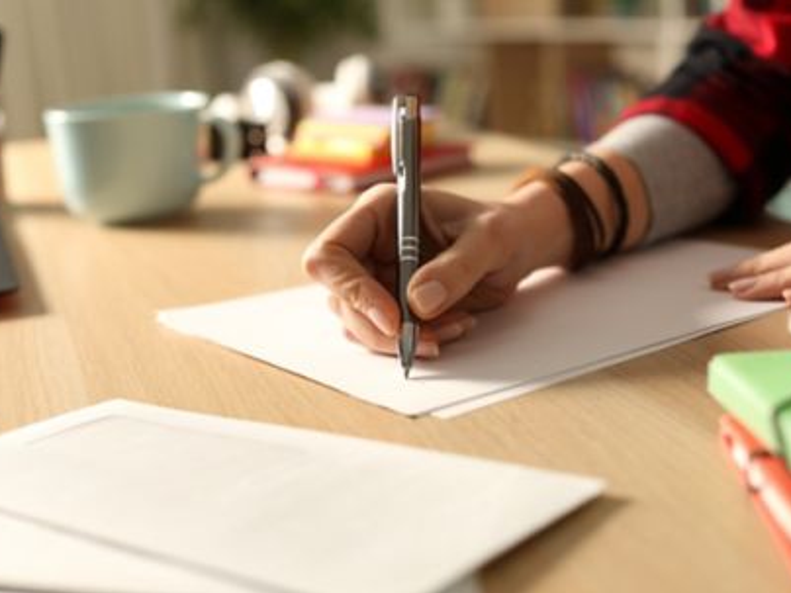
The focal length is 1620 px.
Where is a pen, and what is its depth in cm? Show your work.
Pixel: (406, 214)
Edge pixels: (406, 96), (406, 376)
Size in pixels = 376 − 96 = 280 px
True size ≈ 13.2 cm
Depth = focal length × true size ÷ size in pixels = 1620 × 13.2 ÷ 280 = 76.4 cm
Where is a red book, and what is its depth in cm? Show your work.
Pixel: (351, 173)
Edge pixels: (253, 177), (470, 161)
Size in pixels = √((470 − 253)² + (177 − 161)²) = 218 px
True size ≈ 16.9 cm
Depth = focal length × true size ÷ size in pixels = 1620 × 16.9 ÷ 218 = 125.6 cm
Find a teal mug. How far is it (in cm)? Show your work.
Pixel: (136, 153)
Edge pixels: (55, 163), (237, 143)
Size in pixels = √((237 − 55)² + (163 − 143)²) = 183 px
True size ≈ 12.6 cm
Depth = focal length × true size ÷ size in pixels = 1620 × 12.6 ÷ 183 = 111.5 cm
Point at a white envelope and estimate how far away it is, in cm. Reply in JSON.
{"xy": [245, 507], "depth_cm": 60.2}
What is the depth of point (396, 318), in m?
0.766
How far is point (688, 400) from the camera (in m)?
0.706
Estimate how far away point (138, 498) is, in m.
0.614
